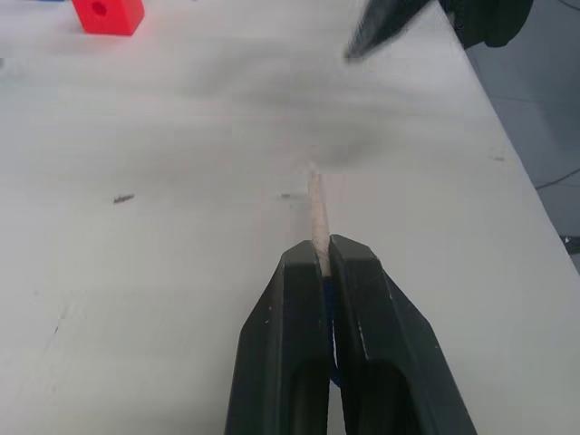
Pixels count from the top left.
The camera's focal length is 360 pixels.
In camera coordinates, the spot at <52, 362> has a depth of 9 cm.
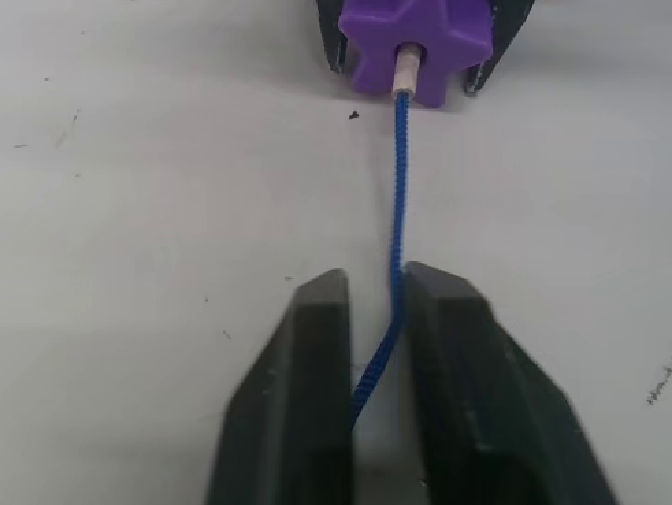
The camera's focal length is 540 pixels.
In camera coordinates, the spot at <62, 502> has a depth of 8 cm.
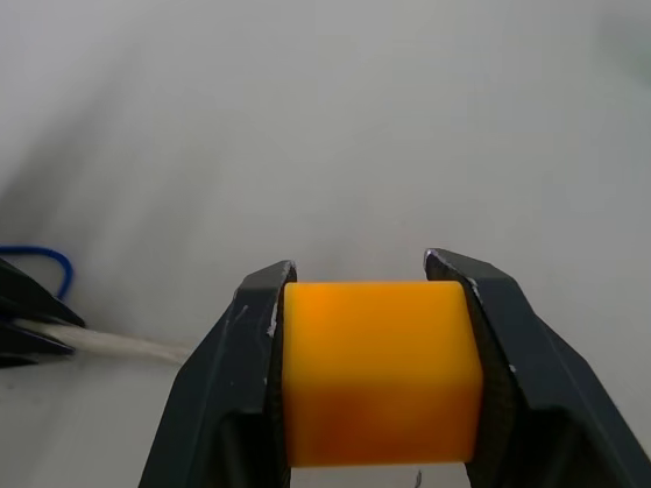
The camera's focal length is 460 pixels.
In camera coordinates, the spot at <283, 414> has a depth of 7 cm.
